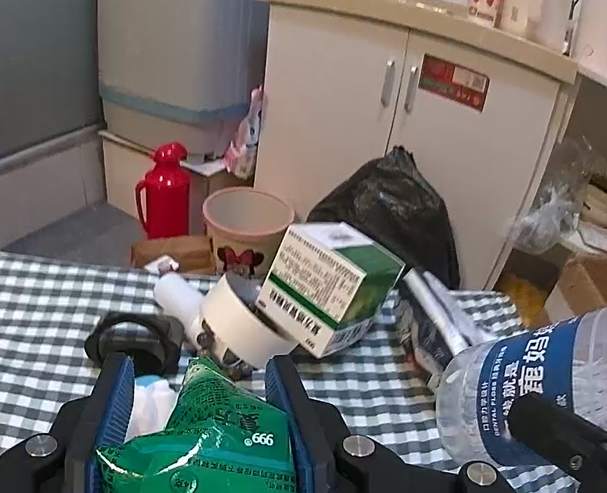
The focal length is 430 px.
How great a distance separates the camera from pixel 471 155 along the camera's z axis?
85.1cm

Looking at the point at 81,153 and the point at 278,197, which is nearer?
the point at 278,197

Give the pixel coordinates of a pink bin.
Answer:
(249, 226)

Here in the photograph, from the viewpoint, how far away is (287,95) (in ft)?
3.301

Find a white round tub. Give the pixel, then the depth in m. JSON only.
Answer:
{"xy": [238, 324], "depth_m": 0.295}

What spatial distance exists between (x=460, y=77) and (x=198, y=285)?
698 mm

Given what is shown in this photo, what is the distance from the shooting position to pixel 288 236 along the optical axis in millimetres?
332

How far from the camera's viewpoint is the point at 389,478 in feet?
0.231

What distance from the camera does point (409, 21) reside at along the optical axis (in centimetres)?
77.3

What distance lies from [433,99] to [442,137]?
8.4 cm

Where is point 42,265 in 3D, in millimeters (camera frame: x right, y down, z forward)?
(-251, 17, 358)

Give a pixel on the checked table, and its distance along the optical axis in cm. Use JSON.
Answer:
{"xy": [21, 338], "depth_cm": 29.8}

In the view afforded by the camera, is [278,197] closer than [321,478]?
No

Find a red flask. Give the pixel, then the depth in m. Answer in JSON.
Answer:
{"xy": [166, 191], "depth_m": 1.023}

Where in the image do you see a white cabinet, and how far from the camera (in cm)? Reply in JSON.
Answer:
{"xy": [408, 108], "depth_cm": 87.8}

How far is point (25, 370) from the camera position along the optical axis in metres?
0.273

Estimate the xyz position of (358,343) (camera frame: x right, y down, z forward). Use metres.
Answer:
(0.052, 0.087, 0.383)

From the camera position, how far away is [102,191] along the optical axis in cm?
139.8

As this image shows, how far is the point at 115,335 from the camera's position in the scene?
0.292 meters

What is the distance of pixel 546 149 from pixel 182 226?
916mm

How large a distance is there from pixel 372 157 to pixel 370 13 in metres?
0.329

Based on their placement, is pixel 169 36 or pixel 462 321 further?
pixel 169 36
